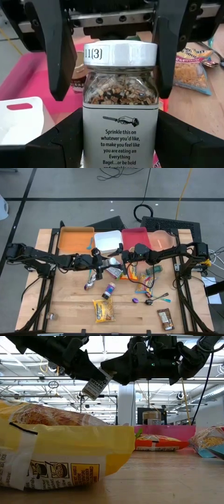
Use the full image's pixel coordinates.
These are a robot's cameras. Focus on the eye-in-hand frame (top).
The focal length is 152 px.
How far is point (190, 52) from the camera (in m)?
0.325
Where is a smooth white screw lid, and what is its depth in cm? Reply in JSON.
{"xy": [120, 54], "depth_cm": 7.5}
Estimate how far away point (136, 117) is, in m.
0.079
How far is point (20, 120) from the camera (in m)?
0.333
